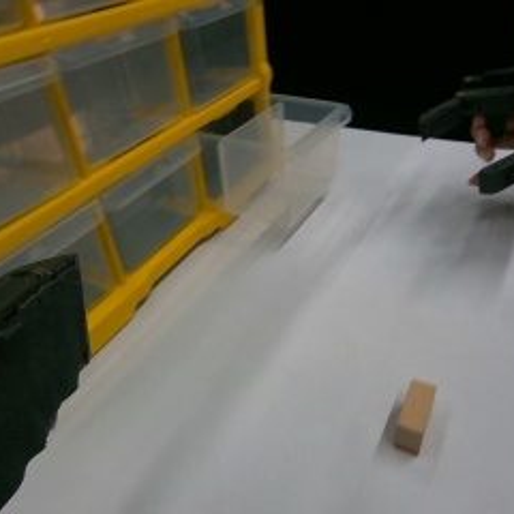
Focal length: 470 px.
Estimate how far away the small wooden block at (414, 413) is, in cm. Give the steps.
Actual size: about 4.0 cm
Edges: (404, 448), (424, 382)
Size in the image = sqrt((424 - 404)^2 + (448 - 382)^2) = 69 px
Distance = focal length * actual size / size in the image = 470 * 4.0 / 69 = 27.2 cm
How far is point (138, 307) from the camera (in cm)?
39.1
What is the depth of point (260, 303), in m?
0.386
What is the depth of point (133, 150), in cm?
35.6
